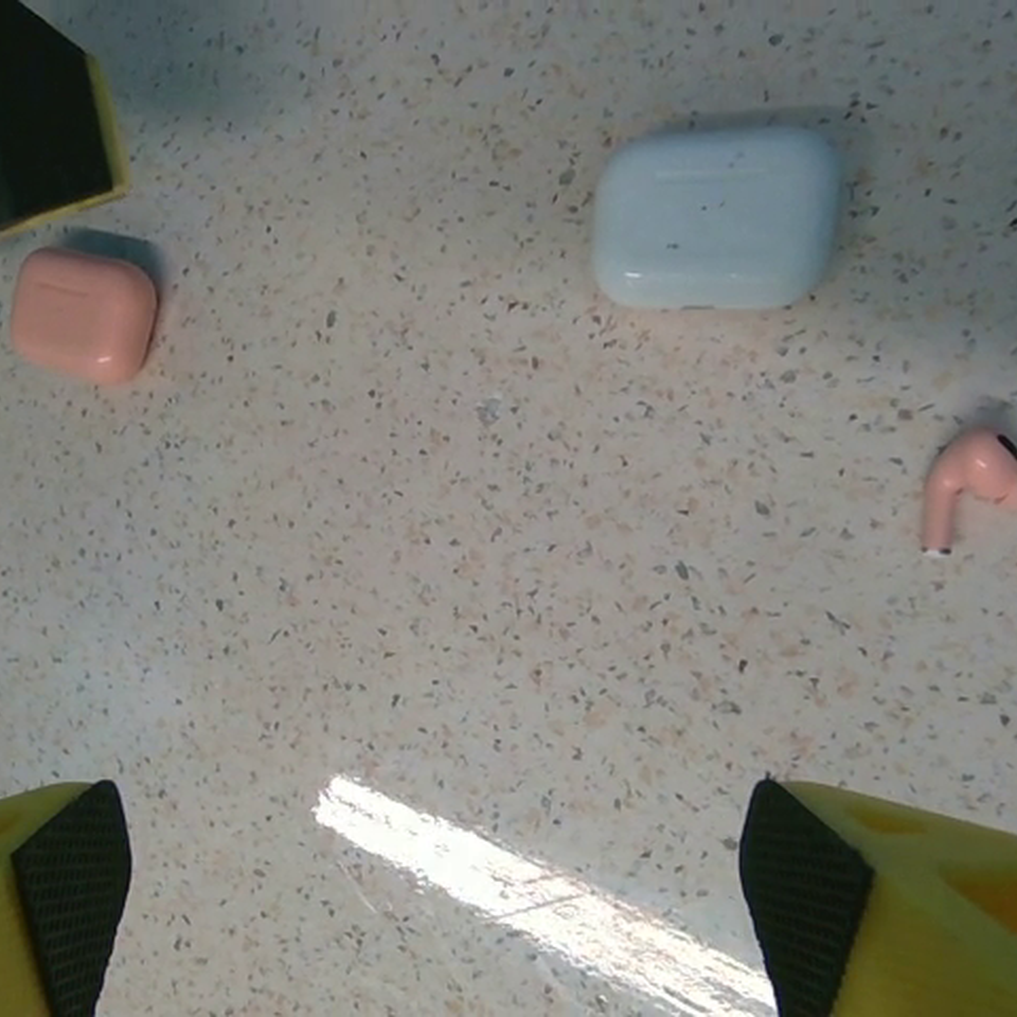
Q: Does the white charging case at column 719, row 217 come in wider than 3 cm?
A: yes
Q: Relative to the pink case at column 85, row 312, tell me if the white charging case at column 719, row 217 is right or left in the image.
A: right
